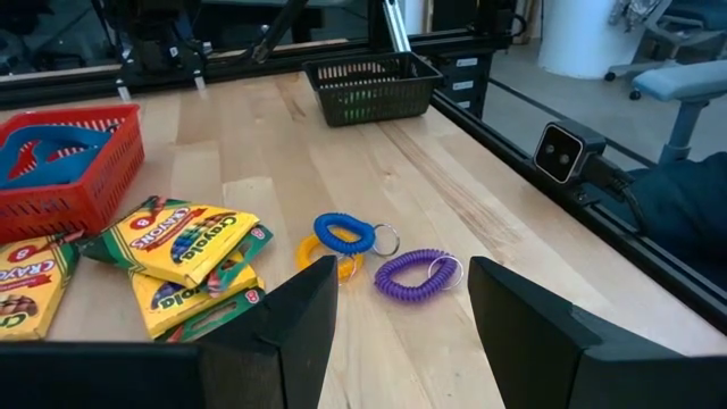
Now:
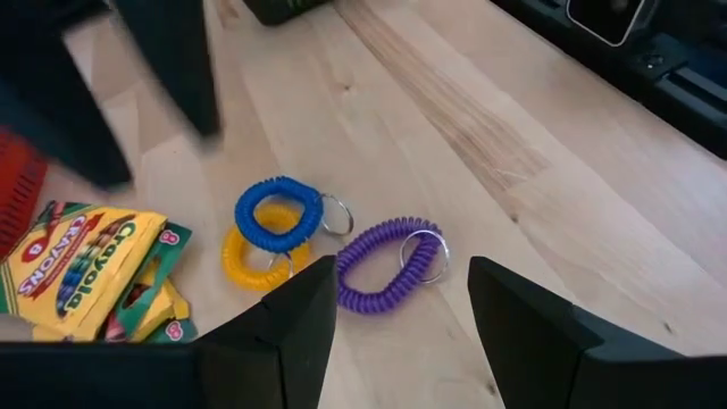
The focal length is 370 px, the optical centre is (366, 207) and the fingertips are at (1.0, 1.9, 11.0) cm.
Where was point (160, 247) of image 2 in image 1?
[250, 238]
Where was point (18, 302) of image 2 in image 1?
[132, 252]
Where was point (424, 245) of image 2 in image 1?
[446, 265]
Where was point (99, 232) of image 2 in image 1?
[204, 218]
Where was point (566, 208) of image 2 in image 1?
[533, 262]
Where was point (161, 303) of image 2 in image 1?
[248, 274]
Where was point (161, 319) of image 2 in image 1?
[244, 286]
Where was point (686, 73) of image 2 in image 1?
[600, 206]
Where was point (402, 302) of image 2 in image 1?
[429, 298]
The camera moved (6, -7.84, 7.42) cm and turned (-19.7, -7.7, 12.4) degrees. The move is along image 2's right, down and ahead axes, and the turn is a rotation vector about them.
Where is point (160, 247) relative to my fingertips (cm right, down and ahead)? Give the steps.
Same point in image 1: (250, 238)
Lens distortion: small
Corrected for the turn = (250, 238) rotated by (19.7, 7.7, -12.4) degrees = (296, 129)
Disparity in x = 296 - 160 = 136 px
Pixels from centre = 296 - 366 = -70 px
Depth = (focal length * move right - pixels from centre * move ahead) / disparity = (370 * 6 - (-70) * 7.42) / 136 = (2220 - (-519.4)) / 136 = 2739.4 / 136 = 20.1 cm
Right of the camera = (x - centre x) * depth / focal length = (160 - 366) * 20.1 / 370 = -11.2 cm
Down from the camera = (y - centre y) * depth / focal length = (247 - 207) * 20.1 / 370 = 2.2 cm
From the fingertips = (right, down, depth) - fingertips = (-11.2, 2.2, 20.1) - (1.0, 1.9, 11.0) = (-12.2, 0.3, 9.1) cm
If I closed now, would that point be between the fingertips? no
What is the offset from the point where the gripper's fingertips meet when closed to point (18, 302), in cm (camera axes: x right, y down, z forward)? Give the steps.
Same point in image 1: (132, 252)
Lens distortion: small
Corrected for the turn = (132, 252) rotated by (19.7, 7.7, -12.4) degrees = (198, 167)
Disparity in x = 198 - 18 = 180 px
Pixels from centre = 198 - 366 = -168 px
Depth = (focal length * move right - pixels from centre * move ahead) / disparity = (370 * 6 - (-168) * 7.42) / 180 = (2220 - (-1246.56)) / 180 = 3466.56 / 180 = 19.3 cm
Right of the camera: about -18.5 cm
Down from the camera: about 5.0 cm
From the fingertips = (right, down, depth) - fingertips = (-18.5, 5.0, 19.3) - (1.0, 1.9, 11.0) = (-19.5, 3.1, 8.3) cm
If I closed now, would that point be between the fingertips? no
